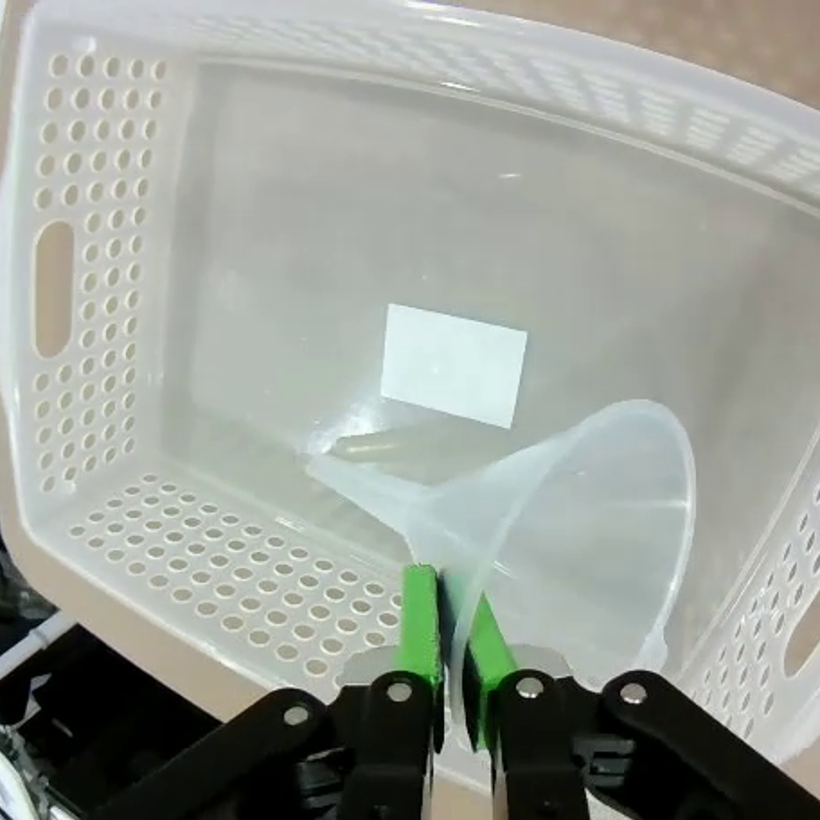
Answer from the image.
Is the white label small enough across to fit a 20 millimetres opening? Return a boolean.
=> False
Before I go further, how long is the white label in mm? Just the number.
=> 50
